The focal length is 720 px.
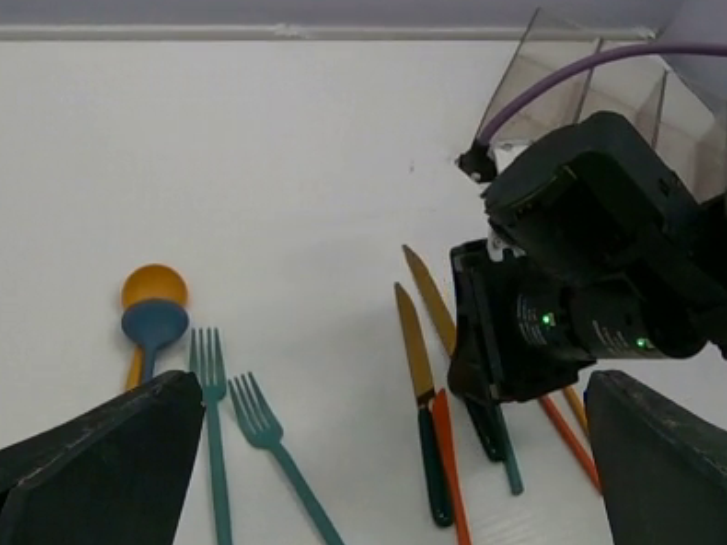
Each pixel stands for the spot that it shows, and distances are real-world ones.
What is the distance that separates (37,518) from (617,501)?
0.308 feet

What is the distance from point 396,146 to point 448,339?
21.8 centimetres

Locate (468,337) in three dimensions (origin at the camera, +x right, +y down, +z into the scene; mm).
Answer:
(67, 42, 455)

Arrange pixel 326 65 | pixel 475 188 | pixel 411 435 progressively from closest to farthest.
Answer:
pixel 411 435 < pixel 475 188 < pixel 326 65

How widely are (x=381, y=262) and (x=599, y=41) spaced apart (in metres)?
0.47

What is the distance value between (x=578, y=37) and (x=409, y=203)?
36.1 cm

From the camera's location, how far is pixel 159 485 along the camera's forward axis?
0.423ft

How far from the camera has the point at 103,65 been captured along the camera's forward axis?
0.65m

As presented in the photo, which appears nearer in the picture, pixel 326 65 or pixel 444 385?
pixel 444 385

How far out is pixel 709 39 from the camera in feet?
3.06

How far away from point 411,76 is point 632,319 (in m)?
0.49

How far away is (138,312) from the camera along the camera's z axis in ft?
1.54

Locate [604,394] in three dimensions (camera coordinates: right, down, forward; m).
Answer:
(0.047, 0.024, 0.135)

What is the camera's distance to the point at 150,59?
26.19 inches

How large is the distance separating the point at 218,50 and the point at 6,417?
40.9cm

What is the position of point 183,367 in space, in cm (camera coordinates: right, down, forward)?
(-11.5, 6.1, 46.9)

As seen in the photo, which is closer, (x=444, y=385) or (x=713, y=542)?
(x=713, y=542)

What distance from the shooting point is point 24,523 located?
0.09 metres

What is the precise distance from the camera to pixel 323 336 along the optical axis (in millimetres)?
511

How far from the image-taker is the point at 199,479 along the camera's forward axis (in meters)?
0.42

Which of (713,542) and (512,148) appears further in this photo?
(512,148)

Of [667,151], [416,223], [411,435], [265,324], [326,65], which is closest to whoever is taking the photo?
[411,435]

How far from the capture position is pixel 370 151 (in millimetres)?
656
